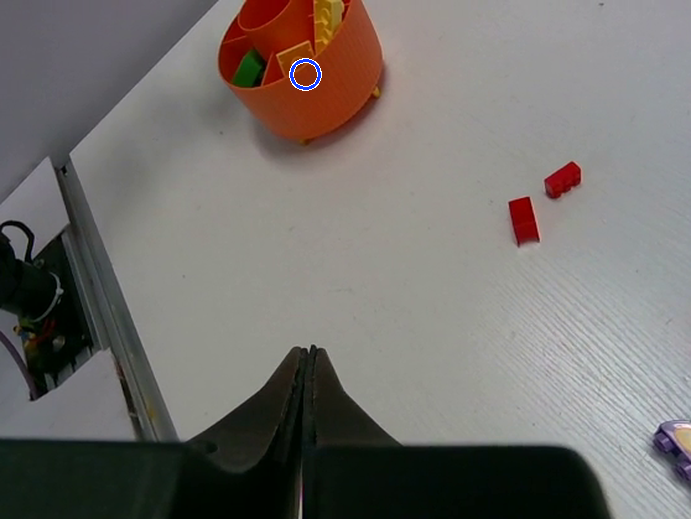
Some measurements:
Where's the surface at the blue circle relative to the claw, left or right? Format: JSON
{"answer": "left"}
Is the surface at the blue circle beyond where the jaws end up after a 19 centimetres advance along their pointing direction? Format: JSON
{"answer": true}
